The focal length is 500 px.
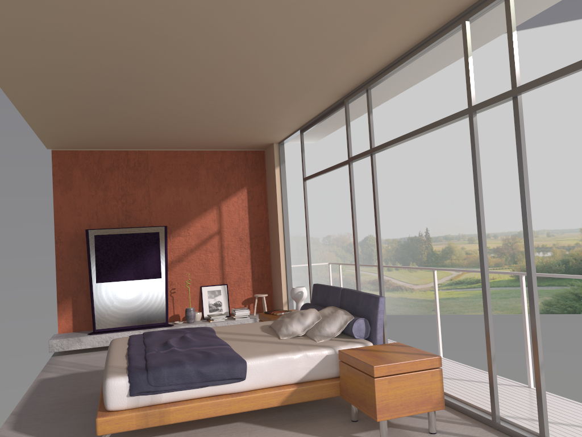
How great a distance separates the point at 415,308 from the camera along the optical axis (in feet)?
79.2

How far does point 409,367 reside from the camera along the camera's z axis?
12.0 ft

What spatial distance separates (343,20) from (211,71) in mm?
1533

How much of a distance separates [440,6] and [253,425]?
141 inches

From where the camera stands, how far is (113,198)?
8195 mm

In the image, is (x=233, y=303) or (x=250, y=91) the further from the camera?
(x=233, y=303)

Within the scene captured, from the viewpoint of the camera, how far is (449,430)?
3774mm

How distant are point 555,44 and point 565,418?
74.7 feet

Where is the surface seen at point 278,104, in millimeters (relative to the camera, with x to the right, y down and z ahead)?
(-150, -1390, 6180)

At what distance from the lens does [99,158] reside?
8.17 m

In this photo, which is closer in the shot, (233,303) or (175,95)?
(175,95)

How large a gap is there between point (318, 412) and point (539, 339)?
1.92 m

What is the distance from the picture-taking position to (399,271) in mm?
24435

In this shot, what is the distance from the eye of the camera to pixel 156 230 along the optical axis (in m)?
8.00

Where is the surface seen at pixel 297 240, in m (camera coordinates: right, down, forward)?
(0.34, 1.17, 26.38)

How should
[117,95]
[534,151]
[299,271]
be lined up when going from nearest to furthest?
1. [117,95]
2. [534,151]
3. [299,271]

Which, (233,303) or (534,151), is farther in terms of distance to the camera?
(534,151)

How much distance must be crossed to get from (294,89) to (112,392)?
140 inches

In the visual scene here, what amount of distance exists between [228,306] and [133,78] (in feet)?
15.3

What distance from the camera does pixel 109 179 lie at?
8195 millimetres

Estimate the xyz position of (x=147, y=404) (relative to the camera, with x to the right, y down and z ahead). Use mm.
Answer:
(-1072, 1386, 3764)

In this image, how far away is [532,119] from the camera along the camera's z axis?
2245cm

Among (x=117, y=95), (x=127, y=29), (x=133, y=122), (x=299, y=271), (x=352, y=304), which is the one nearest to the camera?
(x=127, y=29)
